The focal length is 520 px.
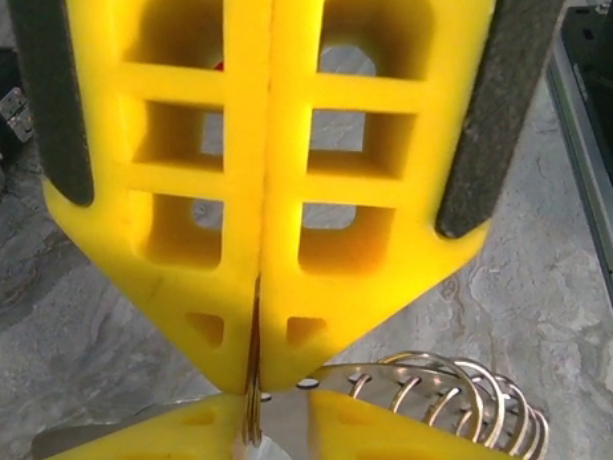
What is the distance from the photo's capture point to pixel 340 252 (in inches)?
2.64

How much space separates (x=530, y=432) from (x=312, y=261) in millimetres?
238

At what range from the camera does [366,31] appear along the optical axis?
0.207 ft

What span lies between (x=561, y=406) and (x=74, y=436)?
0.257 m

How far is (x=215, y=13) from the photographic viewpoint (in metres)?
0.060

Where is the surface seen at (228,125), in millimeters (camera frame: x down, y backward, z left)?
(-11, -53, 8)

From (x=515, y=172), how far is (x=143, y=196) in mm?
349

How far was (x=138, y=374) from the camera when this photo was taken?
299 mm

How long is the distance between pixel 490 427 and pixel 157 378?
0.585ft

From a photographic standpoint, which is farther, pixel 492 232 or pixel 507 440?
pixel 492 232

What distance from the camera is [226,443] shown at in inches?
2.81

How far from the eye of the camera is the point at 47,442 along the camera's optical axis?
277 mm

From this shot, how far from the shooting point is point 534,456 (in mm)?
250

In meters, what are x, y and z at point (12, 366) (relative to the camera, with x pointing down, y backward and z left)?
(0.085, -0.309, 0.183)

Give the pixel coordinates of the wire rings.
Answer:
[470, 382]

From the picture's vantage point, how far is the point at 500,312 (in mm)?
303

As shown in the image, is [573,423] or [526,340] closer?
[573,423]

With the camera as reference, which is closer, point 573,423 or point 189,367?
point 573,423
